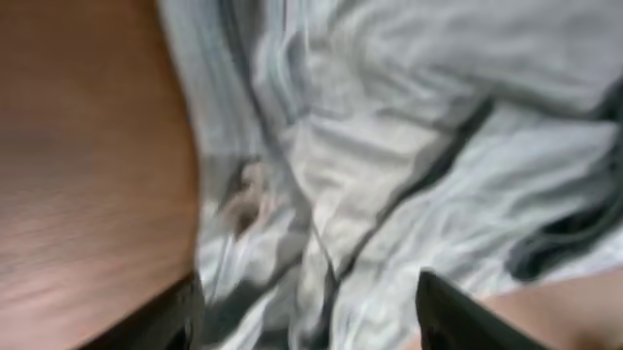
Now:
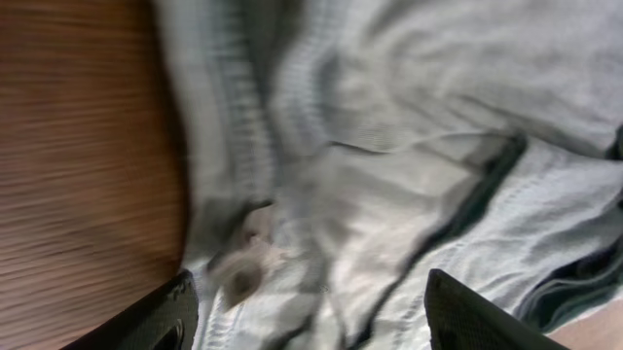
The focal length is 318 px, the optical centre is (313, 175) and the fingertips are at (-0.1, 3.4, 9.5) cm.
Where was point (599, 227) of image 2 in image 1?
[583, 186]
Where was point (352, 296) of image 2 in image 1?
[335, 238]
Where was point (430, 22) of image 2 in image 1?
[391, 5]
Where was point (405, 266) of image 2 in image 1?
[382, 215]
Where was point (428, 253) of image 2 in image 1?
[404, 203]
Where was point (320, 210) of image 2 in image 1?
[299, 164]
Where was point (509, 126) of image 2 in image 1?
[479, 91]
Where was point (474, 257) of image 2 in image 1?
[451, 209]
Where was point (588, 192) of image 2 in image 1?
[568, 152]
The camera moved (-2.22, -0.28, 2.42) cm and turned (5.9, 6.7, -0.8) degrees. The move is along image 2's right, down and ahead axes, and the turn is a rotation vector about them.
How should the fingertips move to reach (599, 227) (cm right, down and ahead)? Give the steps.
Same point in image 1: (583, 186)
Lens distortion: small
With the camera's turn undone = (583, 186) rotated by (-5.9, -6.7, 0.8) degrees = (526, 220)
Shift in x = 526 - 599 = -73 px
Pixels from centre = 526 - 313 = 213 px
Depth = (focal length · move right - pixels from centre · move ahead) / shift = (318 · (-2.22) - 213 · 2.42) / (-73) = (-705.96 - 515.46) / (-73) = -1221.42 / (-73) = 16.7 cm
Right of the camera ≈ 15.3 cm
Down from the camera ≈ 2.7 cm
From the fingertips = (right, down, depth) - fingertips = (15.3, 2.7, 16.7) - (-0.1, 3.4, 9.5) = (15.4, -0.7, 7.2) cm
Is that point where the fingertips would close? no
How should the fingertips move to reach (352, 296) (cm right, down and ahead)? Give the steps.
Same point in image 1: (335, 238)
Lens distortion: small
With the camera's turn undone = (335, 238) rotated by (-5.9, -6.7, 0.8) degrees = (297, 273)
Shift in x = 297 - 352 = -55 px
Pixels from centre = 297 - 313 = -16 px
Depth = (focal length · move right - pixels from centre · move ahead) / shift = (318 · (-2.22) - (-16) · 2.42) / (-55) = (-705.96 - (-38.72)) / (-55) = -667.24 / (-55) = 12.1 cm
Right of the camera = (x - centre x) · depth / focal length = (352 - 313) · 12.1 / 318 = 1.5 cm
Down from the camera = (y - centre y) · depth / focal length = (296 - 175) · 12.1 / 318 = 4.6 cm
From the fingertips = (right, down, depth) - fingertips = (1.5, 4.6, 12.1) - (-0.1, 3.4, 9.5) = (1.6, 1.2, 2.6) cm
Is that point where the fingertips would close? no
